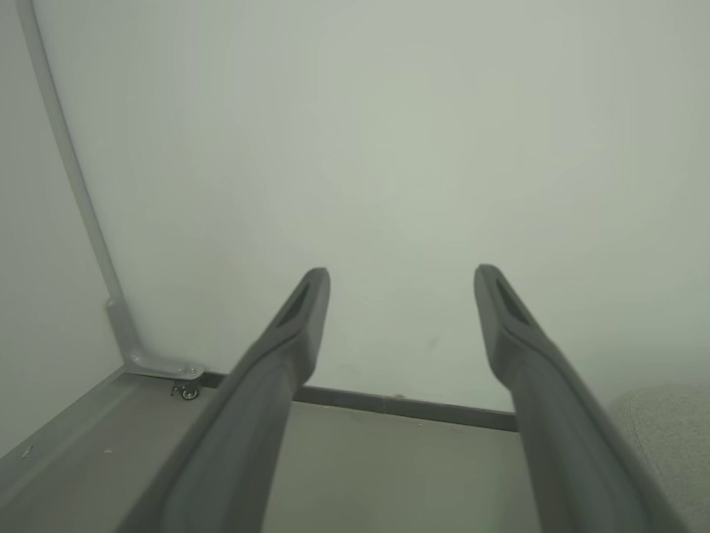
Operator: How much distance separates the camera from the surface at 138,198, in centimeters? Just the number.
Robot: 84.0
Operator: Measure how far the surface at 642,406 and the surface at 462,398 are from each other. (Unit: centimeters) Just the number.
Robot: 44.4
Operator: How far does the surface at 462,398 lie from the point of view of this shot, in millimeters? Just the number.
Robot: 769
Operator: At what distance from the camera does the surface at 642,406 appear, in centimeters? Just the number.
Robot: 35.4
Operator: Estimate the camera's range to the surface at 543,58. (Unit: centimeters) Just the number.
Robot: 50.2
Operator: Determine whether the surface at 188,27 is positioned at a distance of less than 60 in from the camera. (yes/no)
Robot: Yes
